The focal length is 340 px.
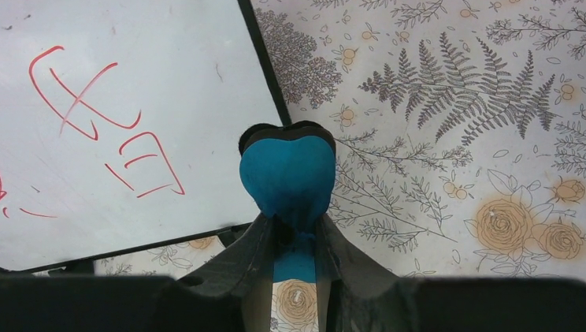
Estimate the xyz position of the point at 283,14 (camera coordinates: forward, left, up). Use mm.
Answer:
(343, 9, 150)

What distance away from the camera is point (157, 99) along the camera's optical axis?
0.643 feet

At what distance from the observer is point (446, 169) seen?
278mm

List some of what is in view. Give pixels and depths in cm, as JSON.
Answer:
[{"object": "blue eraser", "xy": [288, 175], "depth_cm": 12.5}, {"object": "red writing", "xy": [87, 112], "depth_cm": 20.1}]

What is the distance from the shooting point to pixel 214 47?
176 mm

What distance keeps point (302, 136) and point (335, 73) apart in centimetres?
20.9

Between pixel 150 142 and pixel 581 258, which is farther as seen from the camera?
pixel 581 258

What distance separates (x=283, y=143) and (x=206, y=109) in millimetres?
94

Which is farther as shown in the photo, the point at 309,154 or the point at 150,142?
the point at 150,142

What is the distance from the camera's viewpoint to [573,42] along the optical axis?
0.282m

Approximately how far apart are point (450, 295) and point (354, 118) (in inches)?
11.01

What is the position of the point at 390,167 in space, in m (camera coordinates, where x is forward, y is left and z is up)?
(0.287, -0.082, -0.001)

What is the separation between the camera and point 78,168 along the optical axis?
0.753 ft

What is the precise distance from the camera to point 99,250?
0.289m

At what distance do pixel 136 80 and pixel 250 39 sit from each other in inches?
2.66

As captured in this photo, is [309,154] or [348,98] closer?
[309,154]

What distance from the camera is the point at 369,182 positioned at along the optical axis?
11.32 inches

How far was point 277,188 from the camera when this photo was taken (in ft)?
0.414
